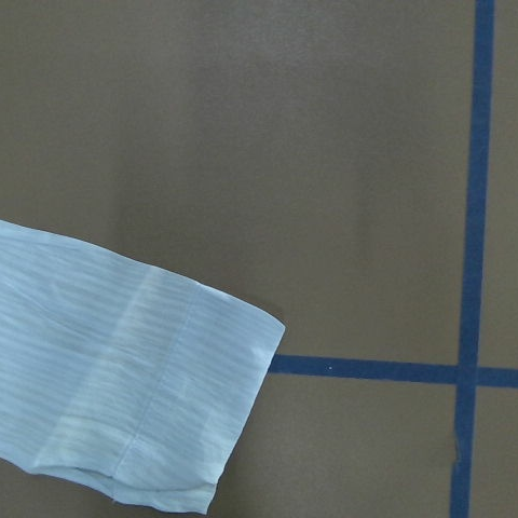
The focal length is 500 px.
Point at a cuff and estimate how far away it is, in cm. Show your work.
Pixel: (164, 422)
Opposite edges: (155, 389), (242, 428)
Size in pixels = sqrt((242 - 155)^2 + (428 - 389)^2) = 95 px
Actual size: about 5.0 cm
Distance from the camera = focal length * actual size / size in pixels = 500 * 5.0 / 95 = 26.3 cm
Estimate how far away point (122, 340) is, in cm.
26.4
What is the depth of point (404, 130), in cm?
26.2
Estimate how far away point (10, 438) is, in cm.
26.5
